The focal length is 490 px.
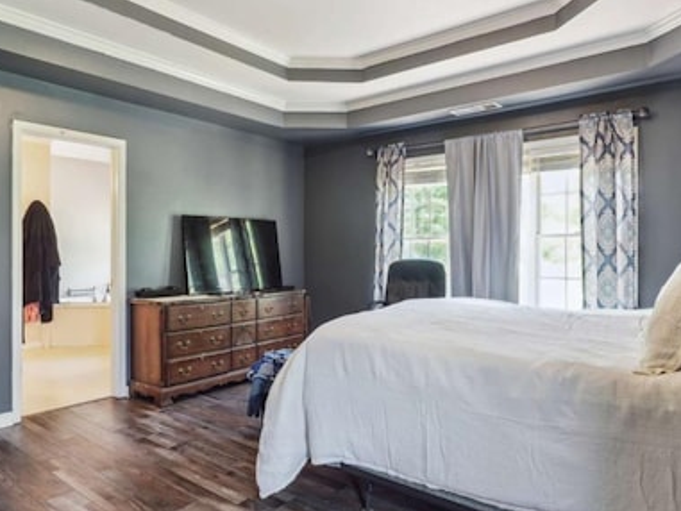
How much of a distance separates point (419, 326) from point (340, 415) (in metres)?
0.57

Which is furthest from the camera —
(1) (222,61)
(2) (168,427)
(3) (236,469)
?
(1) (222,61)

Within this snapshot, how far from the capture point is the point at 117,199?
3807mm

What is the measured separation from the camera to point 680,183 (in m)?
3.95

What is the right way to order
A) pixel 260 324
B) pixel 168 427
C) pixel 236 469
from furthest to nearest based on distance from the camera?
1. pixel 260 324
2. pixel 168 427
3. pixel 236 469

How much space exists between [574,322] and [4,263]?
3.53m

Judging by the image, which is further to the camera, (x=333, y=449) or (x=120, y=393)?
(x=120, y=393)

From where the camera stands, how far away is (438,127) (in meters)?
4.99

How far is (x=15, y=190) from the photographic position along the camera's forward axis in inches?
124

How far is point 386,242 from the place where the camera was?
517 centimetres

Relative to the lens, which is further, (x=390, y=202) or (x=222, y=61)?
(x=390, y=202)

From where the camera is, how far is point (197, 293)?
4.18 m

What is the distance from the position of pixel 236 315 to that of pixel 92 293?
3437 millimetres

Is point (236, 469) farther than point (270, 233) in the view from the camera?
No

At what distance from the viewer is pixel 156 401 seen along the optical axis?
11.9ft

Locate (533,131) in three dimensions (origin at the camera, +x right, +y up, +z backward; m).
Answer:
(1.60, 1.05, -4.53)

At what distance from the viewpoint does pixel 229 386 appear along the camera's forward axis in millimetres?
4198

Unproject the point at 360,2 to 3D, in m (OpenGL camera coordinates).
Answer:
(0.09, 1.59, -3.24)

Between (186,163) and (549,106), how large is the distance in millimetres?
3159

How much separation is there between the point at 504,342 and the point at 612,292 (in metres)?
2.45

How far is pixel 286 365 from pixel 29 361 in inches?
169

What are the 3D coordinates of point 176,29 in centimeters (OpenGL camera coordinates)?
(-112, 151, -325)

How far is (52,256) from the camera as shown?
5574 mm
